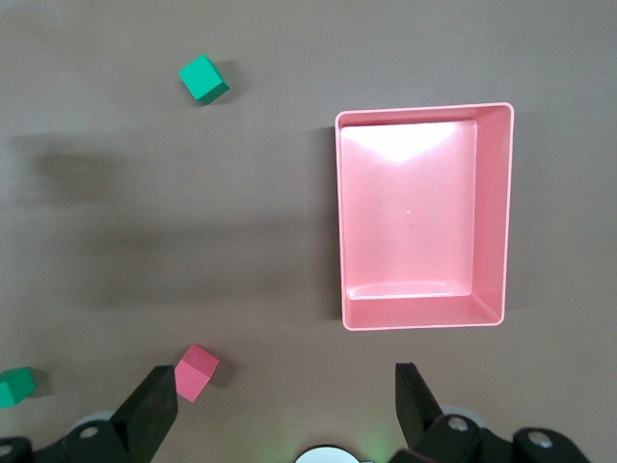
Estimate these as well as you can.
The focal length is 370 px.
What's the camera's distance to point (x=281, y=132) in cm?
~61.2cm

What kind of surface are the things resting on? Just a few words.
A plain, smooth grey surface

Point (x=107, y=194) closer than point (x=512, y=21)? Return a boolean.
False

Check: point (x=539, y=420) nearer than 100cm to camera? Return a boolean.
True

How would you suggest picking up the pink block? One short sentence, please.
Line the fingers up with two opposite faces of the block and squeeze gently.

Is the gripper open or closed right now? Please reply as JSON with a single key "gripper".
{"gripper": "open"}

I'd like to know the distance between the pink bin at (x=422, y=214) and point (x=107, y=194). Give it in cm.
~54.4cm

